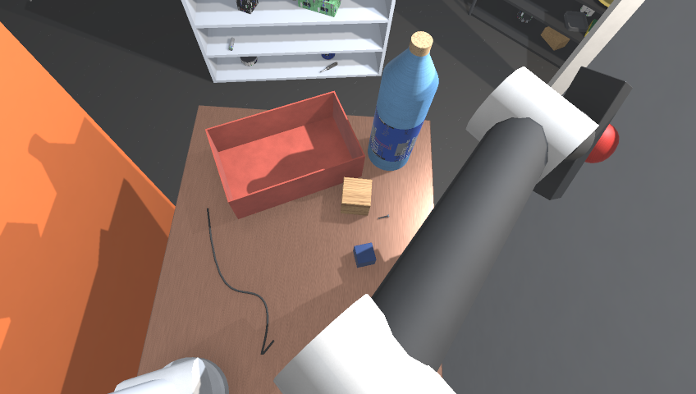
In terms of distance from the camera, by what margin does the cube near 364,254 exceed the bottle near 403,103?
Answer:
around 10.0 cm
Compare the depth of the spot at 659,315 and the spot at 533,287; which is closer to the camera?
Answer:
the spot at 659,315
How far into the scene is the spot at 301,91, counting from the camera?
Answer:
around 201.7 cm
Need to know if the spot at 167,175 is further from the camera than the bin near 285,153.
Answer:
yes
Which one's further back, the spot at 424,321 or the spot at 679,2?
Answer:
the spot at 679,2
Distance of the spot at 159,384 from the lens?
Answer:
around 47.8 cm
Calculate the distance from the bottle near 403,103 to the spot at 679,2.
Answer:
around 37.9 cm
